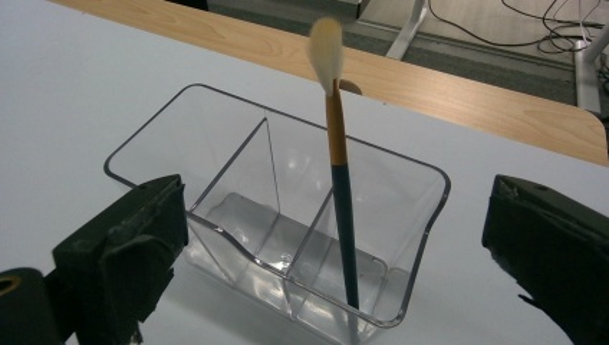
(1) What depth does the camera see the spot at pixel (145, 258) at? Answer in centimetres. Leave out the unit.
Solution: 6.8
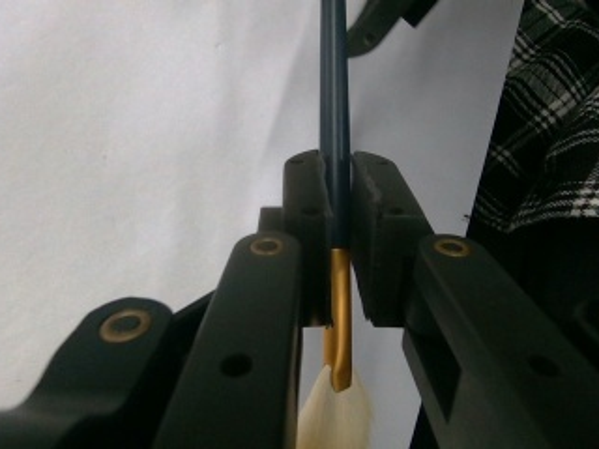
(2) What depth does the camera see the spot at pixel (401, 60) at? Answer in centimetres. Leave out the unit.
Solution: 18.2
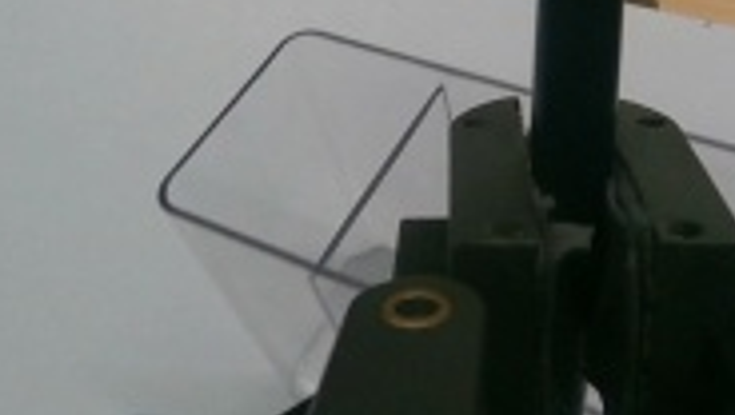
(3) What depth does the camera see the spot at pixel (193, 65) at? Answer in centimetres. Leave out the unit.
Solution: 38.2
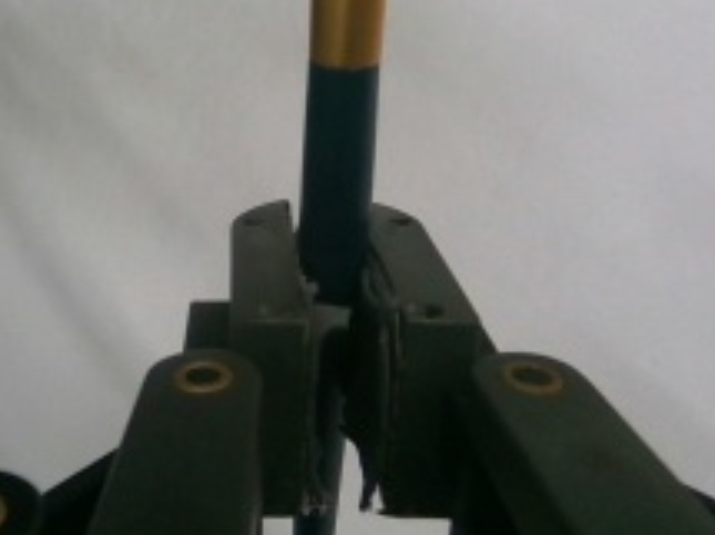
(4) What depth does the camera see the spot at pixel (14, 297) at? Answer in centimetres. Leave out the unit.
Solution: 21.1
